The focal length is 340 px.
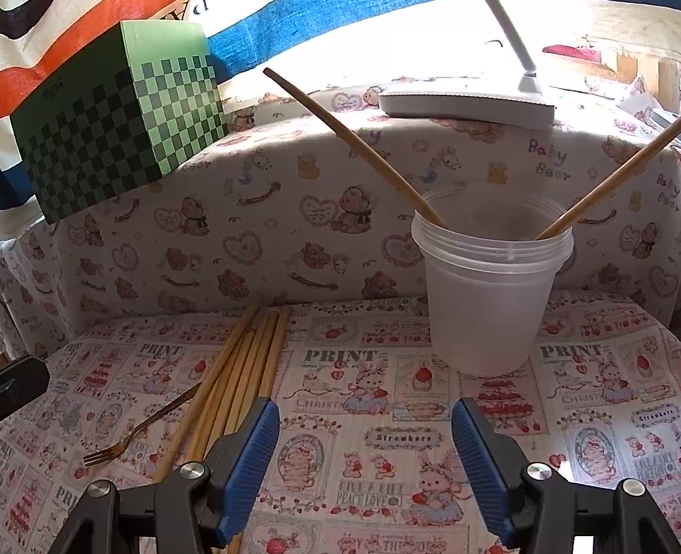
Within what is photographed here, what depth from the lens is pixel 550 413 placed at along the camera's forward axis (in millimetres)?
170

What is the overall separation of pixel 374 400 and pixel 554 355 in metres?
0.14

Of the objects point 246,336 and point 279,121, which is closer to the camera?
point 246,336

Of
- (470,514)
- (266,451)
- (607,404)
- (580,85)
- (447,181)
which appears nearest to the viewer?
(266,451)

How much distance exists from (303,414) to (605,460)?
0.629 ft

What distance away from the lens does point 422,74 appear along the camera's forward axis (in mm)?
286

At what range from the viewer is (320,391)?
0.22 metres

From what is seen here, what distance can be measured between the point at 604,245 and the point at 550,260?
0.14 m

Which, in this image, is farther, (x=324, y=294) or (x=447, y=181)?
(x=324, y=294)

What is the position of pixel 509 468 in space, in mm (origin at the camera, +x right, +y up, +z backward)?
(42, -47, -68)

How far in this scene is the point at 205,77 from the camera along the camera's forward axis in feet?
0.90

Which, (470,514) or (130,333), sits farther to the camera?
(130,333)

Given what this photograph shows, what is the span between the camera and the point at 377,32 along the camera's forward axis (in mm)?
266

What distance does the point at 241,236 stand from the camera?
0.27 m

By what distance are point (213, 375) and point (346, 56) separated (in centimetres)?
31.0

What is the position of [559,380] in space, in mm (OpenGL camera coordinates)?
(147, -67, -188)

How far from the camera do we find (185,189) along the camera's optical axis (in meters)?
0.25

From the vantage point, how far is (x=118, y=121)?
7.73 inches

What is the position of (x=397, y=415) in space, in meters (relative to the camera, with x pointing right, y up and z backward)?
(0.034, -0.084, -0.194)

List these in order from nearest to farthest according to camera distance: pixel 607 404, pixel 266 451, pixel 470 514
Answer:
pixel 266 451, pixel 470 514, pixel 607 404

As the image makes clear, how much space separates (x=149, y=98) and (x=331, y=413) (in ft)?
0.85

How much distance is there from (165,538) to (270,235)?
240mm

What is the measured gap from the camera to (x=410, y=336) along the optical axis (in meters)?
0.25
